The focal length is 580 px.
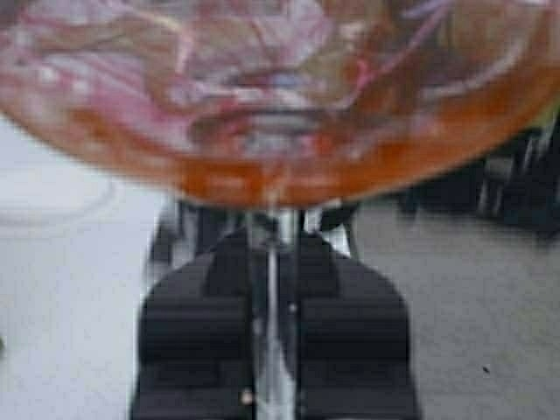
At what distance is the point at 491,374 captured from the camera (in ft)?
5.602

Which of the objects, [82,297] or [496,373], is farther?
[496,373]

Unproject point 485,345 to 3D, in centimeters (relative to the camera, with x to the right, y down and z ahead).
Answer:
(64.3, 38.6, 182.2)

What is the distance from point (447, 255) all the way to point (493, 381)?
67.8 cm

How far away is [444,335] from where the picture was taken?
1.860 metres

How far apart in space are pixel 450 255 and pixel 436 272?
152 mm

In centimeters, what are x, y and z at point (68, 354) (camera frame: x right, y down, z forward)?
(-19.2, 11.9, 52.0)

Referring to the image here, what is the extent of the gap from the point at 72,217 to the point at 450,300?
1568mm

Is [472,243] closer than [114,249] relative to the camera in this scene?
No

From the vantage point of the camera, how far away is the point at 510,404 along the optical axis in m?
1.607

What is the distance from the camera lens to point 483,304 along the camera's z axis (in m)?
2.006

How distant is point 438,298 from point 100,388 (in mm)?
1704

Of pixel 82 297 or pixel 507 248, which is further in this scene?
pixel 507 248

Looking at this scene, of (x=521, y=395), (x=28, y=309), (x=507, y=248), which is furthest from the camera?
(x=507, y=248)

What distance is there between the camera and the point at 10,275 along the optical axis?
62.6 cm

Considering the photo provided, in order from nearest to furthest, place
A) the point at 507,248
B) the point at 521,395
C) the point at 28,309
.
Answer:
the point at 28,309
the point at 521,395
the point at 507,248

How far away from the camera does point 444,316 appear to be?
1.945 metres

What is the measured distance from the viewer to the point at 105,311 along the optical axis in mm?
576

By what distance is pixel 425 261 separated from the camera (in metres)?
2.241

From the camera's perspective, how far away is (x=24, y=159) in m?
0.890

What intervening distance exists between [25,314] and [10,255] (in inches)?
4.76

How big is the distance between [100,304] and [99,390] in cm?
12.0

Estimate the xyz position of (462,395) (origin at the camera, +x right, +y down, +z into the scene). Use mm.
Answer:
(512, 490, 1632)
